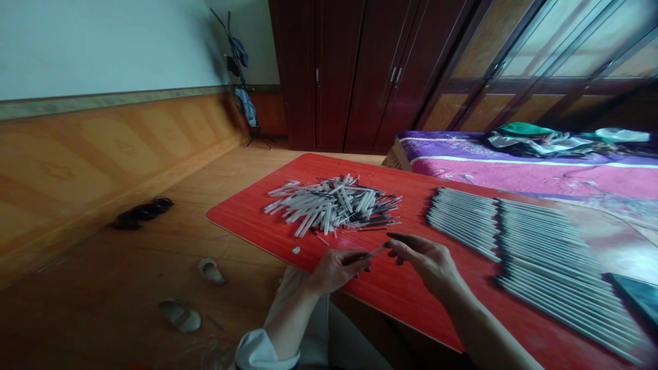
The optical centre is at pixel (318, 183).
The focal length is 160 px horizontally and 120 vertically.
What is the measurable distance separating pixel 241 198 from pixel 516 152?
5.745 ft

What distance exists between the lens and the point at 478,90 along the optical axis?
1.35 metres

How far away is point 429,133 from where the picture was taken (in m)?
1.43

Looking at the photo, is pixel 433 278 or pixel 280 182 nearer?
pixel 433 278

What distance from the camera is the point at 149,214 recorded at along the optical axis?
4.126 ft

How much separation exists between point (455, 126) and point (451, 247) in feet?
6.31

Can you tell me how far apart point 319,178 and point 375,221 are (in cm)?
26.7

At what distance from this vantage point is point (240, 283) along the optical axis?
0.93 metres

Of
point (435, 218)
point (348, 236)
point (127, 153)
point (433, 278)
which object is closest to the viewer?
point (433, 278)

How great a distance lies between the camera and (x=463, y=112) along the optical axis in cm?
150.9

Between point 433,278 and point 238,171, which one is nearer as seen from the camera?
point 433,278

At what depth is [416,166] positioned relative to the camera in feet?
3.65

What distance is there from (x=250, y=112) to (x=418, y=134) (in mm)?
1813

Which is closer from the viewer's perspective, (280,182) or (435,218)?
(435,218)

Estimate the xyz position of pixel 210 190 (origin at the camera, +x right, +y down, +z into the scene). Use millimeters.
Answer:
(-1121, 102, 1663)

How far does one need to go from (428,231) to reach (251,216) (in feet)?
1.49

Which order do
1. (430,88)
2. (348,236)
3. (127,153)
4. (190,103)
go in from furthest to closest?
(190,103) > (430,88) > (127,153) > (348,236)

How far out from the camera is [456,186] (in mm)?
541

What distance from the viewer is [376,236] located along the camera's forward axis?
1.245ft

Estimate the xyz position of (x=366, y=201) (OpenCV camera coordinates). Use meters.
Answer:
(0.137, 0.070, 0.456)

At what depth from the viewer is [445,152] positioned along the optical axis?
44.76 inches

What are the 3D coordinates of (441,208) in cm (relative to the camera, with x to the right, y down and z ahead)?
(34.1, 9.3, 44.5)

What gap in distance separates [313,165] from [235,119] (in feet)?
6.93
